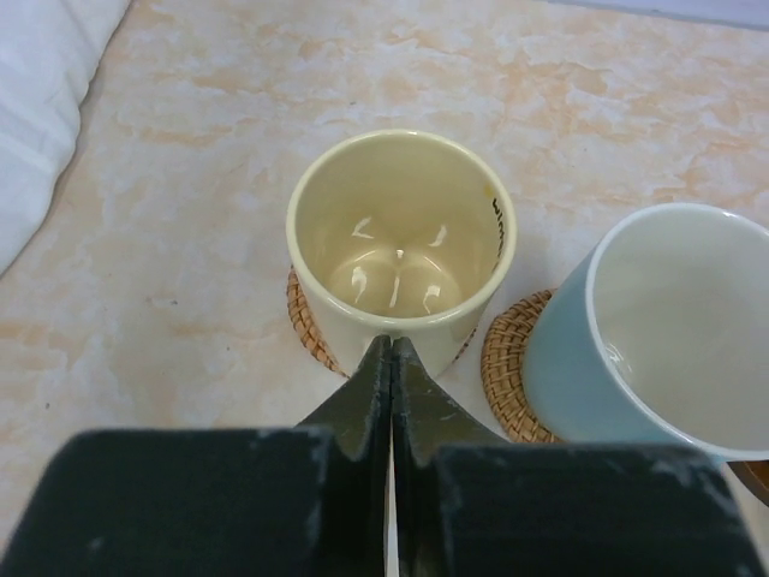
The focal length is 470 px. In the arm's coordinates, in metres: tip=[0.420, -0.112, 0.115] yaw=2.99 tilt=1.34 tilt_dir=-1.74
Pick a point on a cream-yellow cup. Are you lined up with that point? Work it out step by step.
Cream-yellow cup: pixel (401, 231)
Where the gripper would land if lowered straight down: (393, 349)
Offset right in the image ≈ 0.005 m
Offset up in the image ≈ 0.065 m
Image right, in the arm's axes = (cos(yaw), sin(yaw)) = (cos(2.99), sin(2.99)) = (-0.989, 0.151)
Image up, in the arm's axes = (-sin(yaw), cos(yaw)) = (-0.151, -0.989)
Move = offset right * image right + offset up * image up = 0.005 * (-0.989, 0.151) + 0.065 * (-0.151, -0.989) = (-0.015, -0.064) m
Goal = tip + move = (0.420, -0.112) + (-0.015, -0.064) = (0.405, -0.176) m
Length of the move = sqrt((-0.015)^2 + (-0.064)^2) = 0.066 m
Lined up (within 0.02 m)? 0.066 >= 0.02, so no
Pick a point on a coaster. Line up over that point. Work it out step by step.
Coaster: pixel (506, 341)
Where the gripper would land if lowered straight down: (393, 349)
Offset right in the image ≈ 0.062 m
Offset up in the image ≈ 0.037 m
Image right, in the arm's axes = (cos(yaw), sin(yaw)) = (cos(2.99), sin(2.99)) = (-0.989, 0.151)
Image up, in the arm's axes = (-sin(yaw), cos(yaw)) = (-0.151, -0.989)
Move = offset right * image right + offset up * image up = 0.062 * (-0.989, 0.151) + 0.037 * (-0.151, -0.989) = (-0.067, -0.027) m
Goal = tip + move = (0.420, -0.112) + (-0.067, -0.027) = (0.353, -0.139) m
Length of the move = sqrt((-0.067)^2 + (-0.027)^2) = 0.072 m
Lined up before the move (within 0.02 m)? 0.072 >= 0.02, so no
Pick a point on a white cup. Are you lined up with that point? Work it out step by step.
White cup: pixel (647, 349)
Where the gripper would land if lowered straight down: (393, 349)
Offset right in the image ≈ 0.125 m
Offset up in the image ≈ 0.026 m
Image right, in the arm's axes = (cos(yaw), sin(yaw)) = (cos(2.99), sin(2.99)) = (-0.989, 0.151)
Image up, in the arm's axes = (-sin(yaw), cos(yaw)) = (-0.151, -0.989)
Move = offset right * image right + offset up * image up = 0.125 * (-0.989, 0.151) + 0.026 * (-0.151, -0.989) = (-0.128, -0.007) m
Goal = tip + move = (0.420, -0.112) + (-0.128, -0.007) = (0.292, -0.119) m
Length of the move = sqrt((-0.128)^2 + (-0.007)^2) = 0.128 m
Lined up (within 0.02 m)? 0.128 >= 0.02, so no
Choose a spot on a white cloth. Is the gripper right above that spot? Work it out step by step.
White cloth: pixel (52, 39)
Where the gripper would land if lowered straight down: (393, 349)
Offset right in the image ≈ -0.207 m
Offset up in the image ≈ 0.216 m
Image right, in the arm's axes = (cos(yaw), sin(yaw)) = (cos(2.99), sin(2.99)) = (-0.989, 0.151)
Image up, in the arm's axes = (-sin(yaw), cos(yaw)) = (-0.151, -0.989)
Move = offset right * image right + offset up * image up = -0.207 * (-0.989, 0.151) + 0.216 * (-0.151, -0.989) = (0.172, -0.245) m
Goal = tip + move = (0.420, -0.112) + (0.172, -0.245) = (0.592, -0.357) m
Length of the move = sqrt(0.172^2 + (-0.245)^2) = 0.299 m
Lined up (within 0.02 m)? 0.299 >= 0.02, so no
